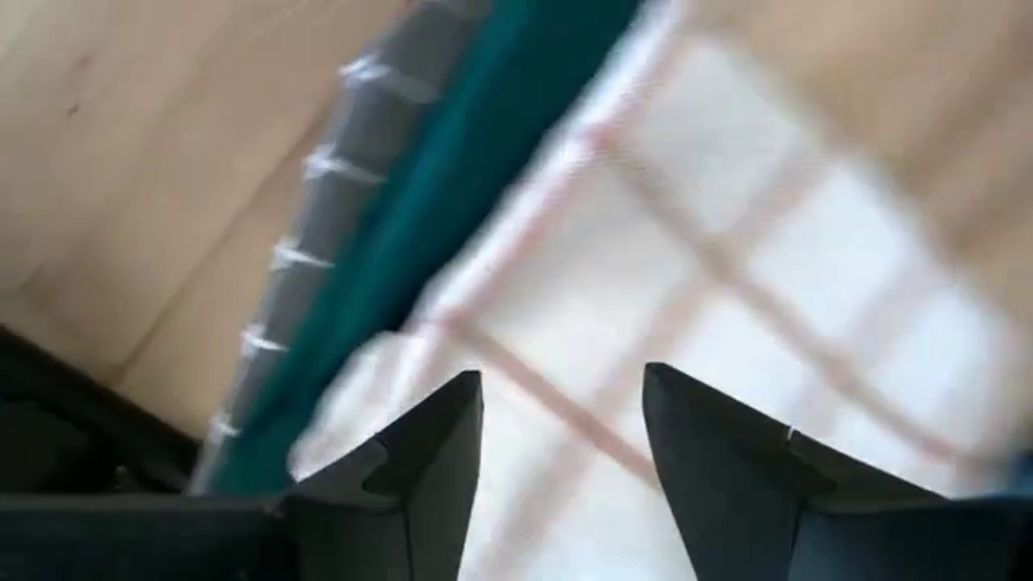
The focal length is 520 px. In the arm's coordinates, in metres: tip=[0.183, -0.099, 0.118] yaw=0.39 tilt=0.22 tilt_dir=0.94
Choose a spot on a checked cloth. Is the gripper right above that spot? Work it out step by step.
Checked cloth: at (694, 257)
Where the gripper would land: (490, 271)
Gap right in the picture ≈ 0.099 m
Gap up in the picture ≈ 0.004 m
Picture right, in the arm's axes = (cos(yaw), sin(yaw)) = (cos(0.39), sin(0.39)) = (0.925, 0.380)
Picture up, in the arm's axes = (-sin(yaw), cos(yaw)) = (-0.380, 0.925)
Move = gap right · picture right + gap up · picture up = 0.099 · (0.925, 0.380) + 0.004 · (-0.380, 0.925) = (0.090, 0.041) m
Target = tip + move = (0.183, -0.099) + (0.090, 0.041) = (0.273, -0.058) m
Distance to move = √(0.090² + 0.041²) = 0.099 m
Lined up (within 0.02 m)? 0.099 ≥ 0.02, so no
